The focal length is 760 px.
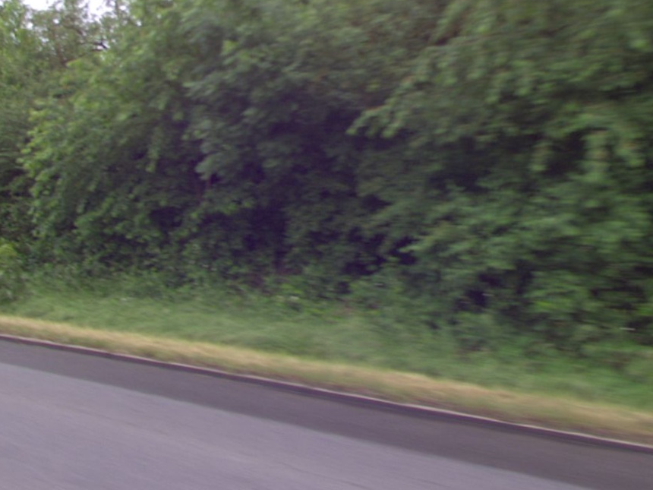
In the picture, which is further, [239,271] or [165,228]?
[165,228]

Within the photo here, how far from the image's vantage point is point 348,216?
13.8 m

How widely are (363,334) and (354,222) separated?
11.1ft

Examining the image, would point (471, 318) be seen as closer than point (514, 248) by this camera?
No

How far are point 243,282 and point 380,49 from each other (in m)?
5.11

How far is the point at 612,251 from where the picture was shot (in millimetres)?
9898

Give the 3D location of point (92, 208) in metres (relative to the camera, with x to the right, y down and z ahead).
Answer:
(-5.35, -0.80, 16.75)

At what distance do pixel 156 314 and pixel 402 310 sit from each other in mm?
3797

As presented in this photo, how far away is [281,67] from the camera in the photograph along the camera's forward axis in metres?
12.5

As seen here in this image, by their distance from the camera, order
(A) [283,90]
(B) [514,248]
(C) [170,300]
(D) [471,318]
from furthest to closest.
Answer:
(C) [170,300] → (A) [283,90] → (D) [471,318] → (B) [514,248]

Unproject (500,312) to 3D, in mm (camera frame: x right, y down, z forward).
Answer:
(2401, 911, 11126)

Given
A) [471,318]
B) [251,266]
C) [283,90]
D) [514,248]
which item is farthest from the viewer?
[251,266]

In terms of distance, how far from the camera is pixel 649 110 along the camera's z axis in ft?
30.6

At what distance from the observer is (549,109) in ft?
32.7

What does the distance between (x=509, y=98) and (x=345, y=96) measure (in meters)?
2.69

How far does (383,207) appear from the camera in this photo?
13.4 m

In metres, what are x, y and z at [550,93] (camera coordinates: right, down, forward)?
(2.64, -1.77, 9.44)

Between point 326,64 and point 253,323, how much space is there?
433 centimetres

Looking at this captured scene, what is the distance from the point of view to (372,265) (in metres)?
14.6

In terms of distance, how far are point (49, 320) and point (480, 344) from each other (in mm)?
7247

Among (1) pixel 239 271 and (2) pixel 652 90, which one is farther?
(1) pixel 239 271

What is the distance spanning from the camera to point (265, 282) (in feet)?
48.5

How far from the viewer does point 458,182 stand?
11.0 metres
